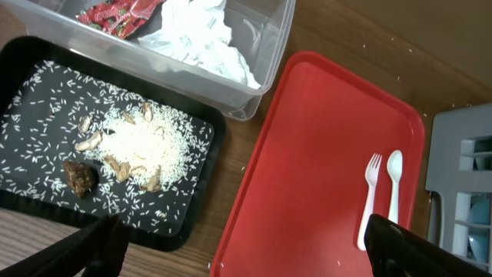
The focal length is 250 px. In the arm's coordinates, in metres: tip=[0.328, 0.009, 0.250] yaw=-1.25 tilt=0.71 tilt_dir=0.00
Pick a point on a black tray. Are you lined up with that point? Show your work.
Black tray: pixel (28, 50)
Going straight down, the gripper lands at: (195, 202)
Error right in the picture ≈ -0.213 m
Error up in the picture ≈ 0.180 m
Picture right, in the arm's axes = (cos(yaw), sin(yaw)) = (cos(-1.25), sin(-1.25)) = (0.315, -0.949)
Picture up, in the arm's axes = (-sin(yaw), cos(yaw)) = (0.949, 0.315)
Move = error right · picture right + error up · picture up = -0.213 · (0.315, -0.949) + 0.180 · (0.949, 0.315) = (0.104, 0.259) m
Target = tip + move = (0.328, 0.009) + (0.104, 0.259) = (0.432, 0.268) m
Distance to move = √(0.104² + 0.259²) = 0.279 m
Lined up (within 0.02 m)? 0.279 ≥ 0.02, so no
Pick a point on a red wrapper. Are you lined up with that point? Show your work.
Red wrapper: pixel (117, 16)
Going straight down, the gripper lands at: (195, 202)
Error right in the picture ≈ -0.122 m
Error up in the picture ≈ 0.253 m
Picture right, in the arm's axes = (cos(yaw), sin(yaw)) = (cos(-1.25), sin(-1.25)) = (0.315, -0.949)
Picture up, in the arm's axes = (-sin(yaw), cos(yaw)) = (0.949, 0.315)
Move = error right · picture right + error up · picture up = -0.122 · (0.315, -0.949) + 0.253 · (0.949, 0.315) = (0.202, 0.195) m
Target = tip + move = (0.328, 0.009) + (0.202, 0.195) = (0.530, 0.204) m
Distance to move = √(0.202² + 0.195²) = 0.281 m
Lined up (within 0.02 m)? 0.281 ≥ 0.02, so no
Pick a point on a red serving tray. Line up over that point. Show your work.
Red serving tray: pixel (337, 121)
Going straight down, the gripper lands at: (195, 202)
Error right in the picture ≈ 0.234 m
Error up in the picture ≈ 0.134 m
Picture right, in the arm's axes = (cos(yaw), sin(yaw)) = (cos(-1.25), sin(-1.25)) = (0.315, -0.949)
Picture up, in the arm's axes = (-sin(yaw), cos(yaw)) = (0.949, 0.315)
Move = error right · picture right + error up · picture up = 0.234 · (0.315, -0.949) + 0.134 · (0.949, 0.315) = (0.201, -0.180) m
Target = tip + move = (0.328, 0.009) + (0.201, -0.180) = (0.529, -0.171) m
Distance to move = √(0.201² + (-0.180)²) = 0.270 m
Lined up before the move (within 0.02 m)? 0.270 ≥ 0.02, so no
